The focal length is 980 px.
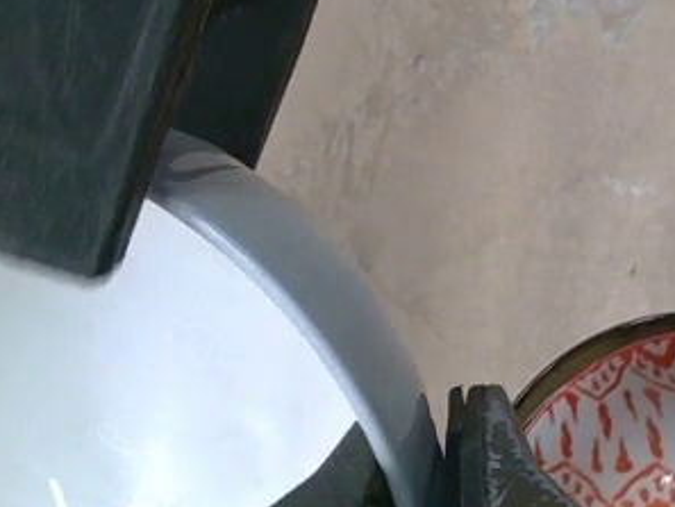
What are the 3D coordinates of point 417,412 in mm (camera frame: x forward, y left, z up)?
(114, -10, -18)

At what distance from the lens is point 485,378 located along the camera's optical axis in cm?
37.5

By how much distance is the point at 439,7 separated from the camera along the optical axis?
1.525ft

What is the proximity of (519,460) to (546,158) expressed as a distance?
11.67 inches

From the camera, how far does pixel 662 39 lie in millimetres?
383

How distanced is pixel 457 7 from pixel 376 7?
0.165 feet

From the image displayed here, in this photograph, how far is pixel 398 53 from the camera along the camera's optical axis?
469 mm

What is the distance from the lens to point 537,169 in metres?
0.396

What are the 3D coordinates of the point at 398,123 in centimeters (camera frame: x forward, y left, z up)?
(45.1, -3.0, 5.9)

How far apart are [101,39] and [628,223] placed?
0.297 meters

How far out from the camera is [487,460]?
11.2 centimetres

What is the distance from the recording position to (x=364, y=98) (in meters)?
0.470

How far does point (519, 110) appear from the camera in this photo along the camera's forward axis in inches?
16.27

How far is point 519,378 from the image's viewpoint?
36.5 cm

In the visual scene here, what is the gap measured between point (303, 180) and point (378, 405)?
372mm

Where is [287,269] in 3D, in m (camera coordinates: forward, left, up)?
(0.106, 0.005, -0.002)
